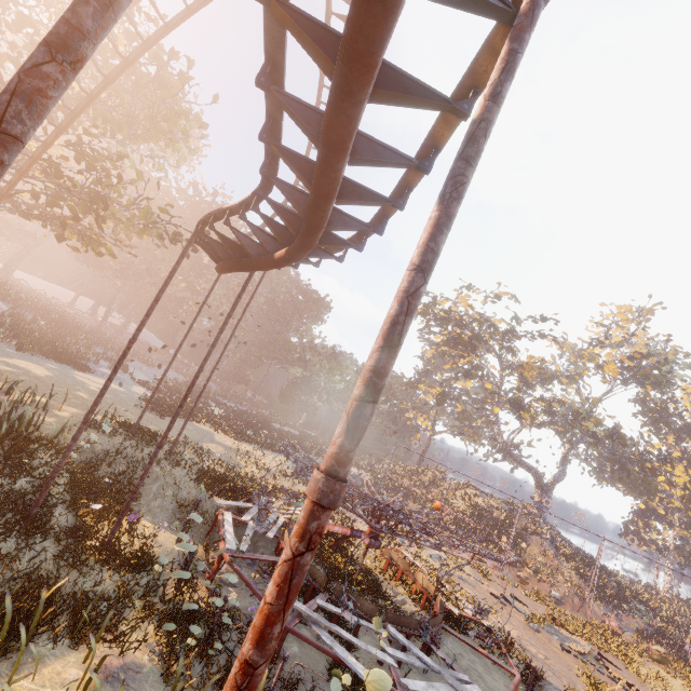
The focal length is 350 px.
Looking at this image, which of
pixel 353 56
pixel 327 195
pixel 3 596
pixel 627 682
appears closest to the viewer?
pixel 353 56

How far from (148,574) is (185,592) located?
1.16m

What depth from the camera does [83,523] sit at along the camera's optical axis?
10.6 metres

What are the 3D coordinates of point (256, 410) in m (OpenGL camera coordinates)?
(-14.95, -10.96, -57.97)

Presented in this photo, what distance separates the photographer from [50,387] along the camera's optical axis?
779 inches

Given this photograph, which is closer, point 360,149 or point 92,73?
point 360,149

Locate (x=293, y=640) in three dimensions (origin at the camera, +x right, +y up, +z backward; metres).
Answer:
(-1.44, -8.14, -9.52)

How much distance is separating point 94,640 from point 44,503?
18.1 ft

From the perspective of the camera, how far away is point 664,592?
162ft

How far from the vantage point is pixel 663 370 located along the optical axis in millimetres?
42906

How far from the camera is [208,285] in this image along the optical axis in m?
69.6

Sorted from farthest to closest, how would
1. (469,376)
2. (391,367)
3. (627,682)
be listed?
(469,376), (627,682), (391,367)

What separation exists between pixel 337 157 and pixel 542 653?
21.9 m

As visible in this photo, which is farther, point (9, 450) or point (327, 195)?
point (9, 450)

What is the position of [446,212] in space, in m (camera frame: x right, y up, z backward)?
(0.63, 0.83, -2.14)

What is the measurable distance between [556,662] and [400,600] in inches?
321

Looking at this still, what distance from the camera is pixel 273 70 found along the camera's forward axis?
13.5 feet

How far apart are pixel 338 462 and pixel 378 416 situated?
72.0 meters

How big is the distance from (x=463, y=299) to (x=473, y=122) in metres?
36.8

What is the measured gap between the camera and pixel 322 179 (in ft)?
13.5

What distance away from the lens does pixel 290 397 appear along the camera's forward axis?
184 feet

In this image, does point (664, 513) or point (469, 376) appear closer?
point (469, 376)

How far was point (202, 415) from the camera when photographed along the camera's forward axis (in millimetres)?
30641
